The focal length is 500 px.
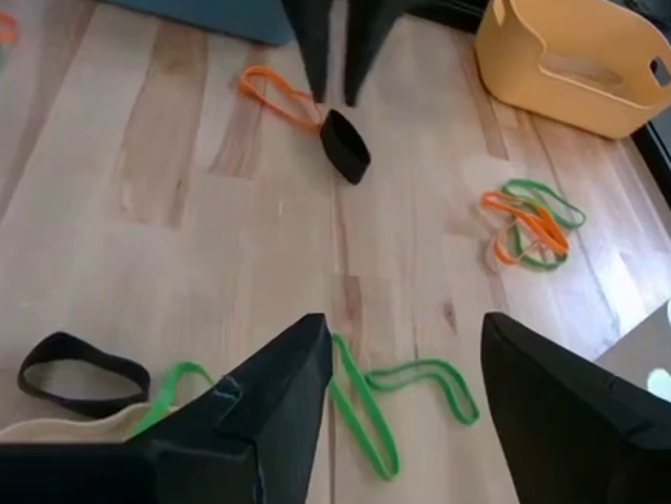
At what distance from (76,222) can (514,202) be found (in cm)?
31.4

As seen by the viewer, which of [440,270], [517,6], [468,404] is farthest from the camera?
[517,6]

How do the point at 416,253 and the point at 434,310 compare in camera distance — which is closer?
the point at 434,310

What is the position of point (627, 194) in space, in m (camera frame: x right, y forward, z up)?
(0.281, 0.465, 0.055)

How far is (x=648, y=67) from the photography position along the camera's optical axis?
1.713 feet

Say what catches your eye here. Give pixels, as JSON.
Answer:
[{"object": "green band", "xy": [379, 429]}, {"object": "orange band", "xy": [280, 91]}]

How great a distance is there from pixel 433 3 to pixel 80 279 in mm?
454

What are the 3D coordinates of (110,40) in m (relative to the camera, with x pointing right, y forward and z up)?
(-0.163, 0.374, 0.153)

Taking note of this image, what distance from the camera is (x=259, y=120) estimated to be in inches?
14.65

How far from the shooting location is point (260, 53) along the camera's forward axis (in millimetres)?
418

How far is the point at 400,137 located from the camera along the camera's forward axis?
0.410 m

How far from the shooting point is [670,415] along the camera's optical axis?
0.062 meters

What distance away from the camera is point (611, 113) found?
0.478m

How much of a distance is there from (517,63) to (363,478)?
1.247 ft

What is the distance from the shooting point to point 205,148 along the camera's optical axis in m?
0.341

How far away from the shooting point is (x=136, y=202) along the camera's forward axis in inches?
11.88

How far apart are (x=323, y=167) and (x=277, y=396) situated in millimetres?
306

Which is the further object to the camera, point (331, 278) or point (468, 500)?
point (331, 278)
